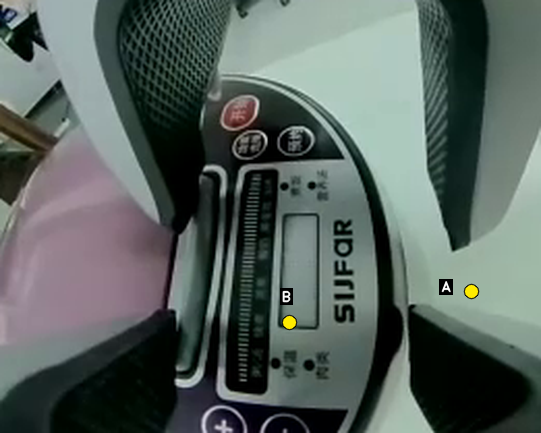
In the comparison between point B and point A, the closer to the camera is point B.
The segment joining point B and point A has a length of 0.22 meters.
